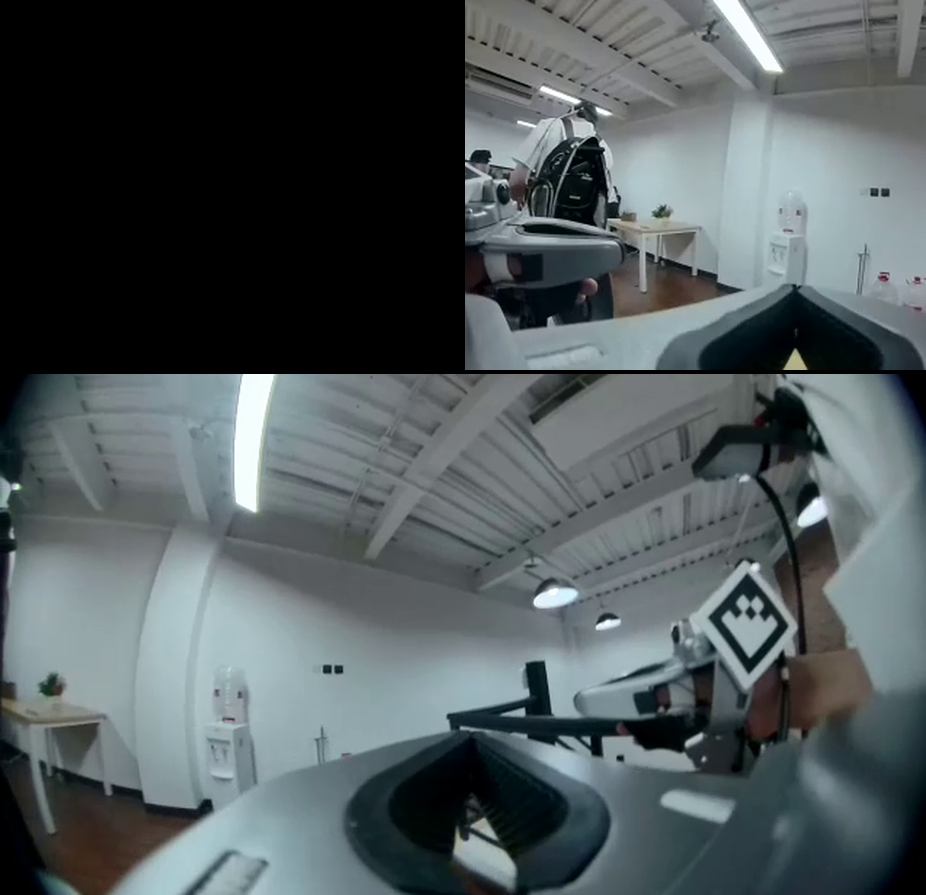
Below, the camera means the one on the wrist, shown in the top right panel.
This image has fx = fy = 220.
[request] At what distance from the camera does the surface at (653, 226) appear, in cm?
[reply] 290 cm or so.
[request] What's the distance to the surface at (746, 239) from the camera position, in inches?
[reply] Looks like 96 in.
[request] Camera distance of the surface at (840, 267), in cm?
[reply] Approximately 182 cm.
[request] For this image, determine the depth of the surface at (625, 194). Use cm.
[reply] Roughly 463 cm.
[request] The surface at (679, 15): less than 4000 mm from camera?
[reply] yes
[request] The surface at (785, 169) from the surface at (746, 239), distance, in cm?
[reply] My estimate is 93 cm.
